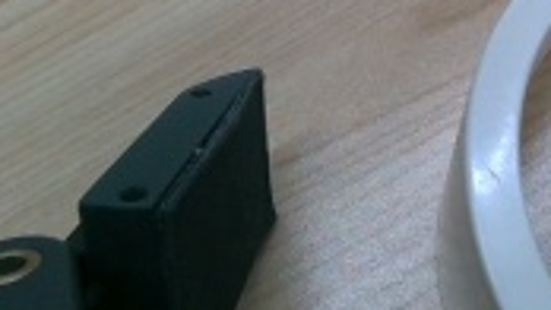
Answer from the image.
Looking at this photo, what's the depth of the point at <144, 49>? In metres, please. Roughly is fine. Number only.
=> 0.13
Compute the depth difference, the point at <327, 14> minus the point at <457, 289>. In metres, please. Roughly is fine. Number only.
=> 0.05
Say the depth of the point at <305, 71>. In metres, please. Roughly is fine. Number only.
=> 0.12
